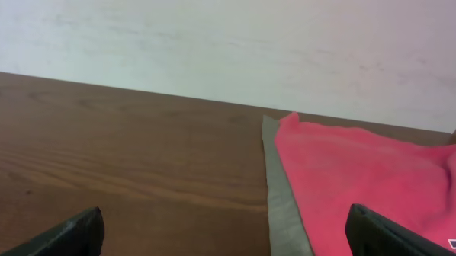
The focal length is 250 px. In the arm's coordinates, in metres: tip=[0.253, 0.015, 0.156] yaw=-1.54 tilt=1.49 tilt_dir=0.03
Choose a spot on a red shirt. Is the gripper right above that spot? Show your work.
Red shirt: at (347, 175)
Going straight down, the gripper lands: below the image
Offset right in the image ~ 0.192 m
Offset up in the image ~ 0.220 m
Image right, in the arm's axes = (cos(yaw), sin(yaw)) = (cos(-1.54), sin(-1.54)) = (0.031, -1.000)
Image up, in the arm's axes = (-sin(yaw), cos(yaw)) = (1.000, 0.031)
Move = offset right * image right + offset up * image up = 0.192 * (0.031, -1.000) + 0.220 * (1.000, 0.031) = (0.226, -0.185) m
Target = tip + move = (0.253, 0.015) + (0.226, -0.185) = (0.479, -0.170) m
Distance to move = sqrt(0.226**2 + (-0.185)**2) = 0.292 m
Lined up (within 0.02 m)? 0.292 >= 0.02, so no
